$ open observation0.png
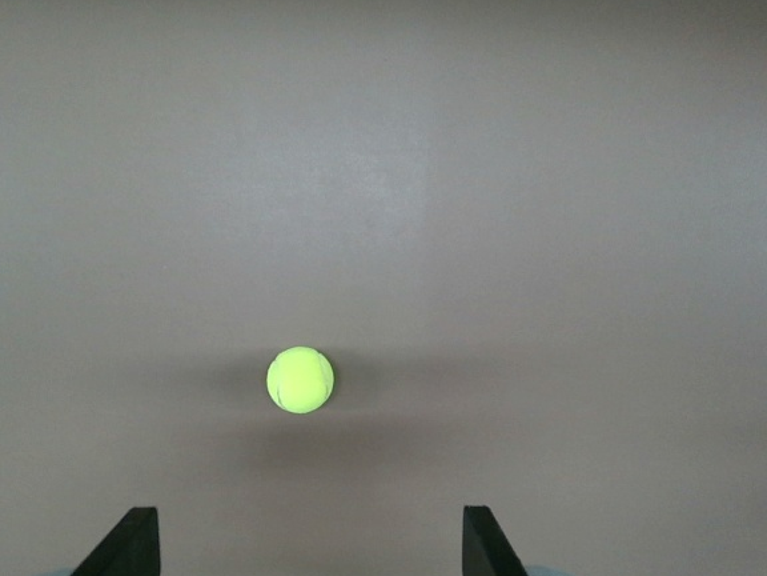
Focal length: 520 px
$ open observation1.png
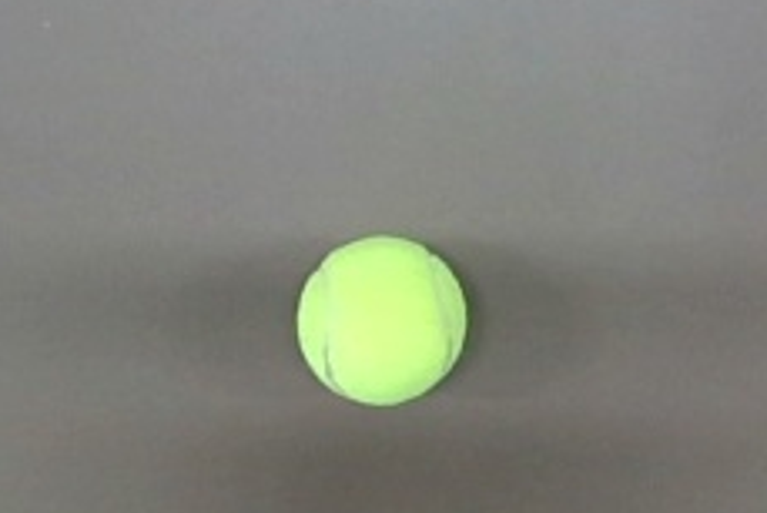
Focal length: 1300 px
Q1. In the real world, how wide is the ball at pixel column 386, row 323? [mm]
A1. 65 mm.

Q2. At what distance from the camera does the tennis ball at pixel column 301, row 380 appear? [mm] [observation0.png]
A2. 474 mm.

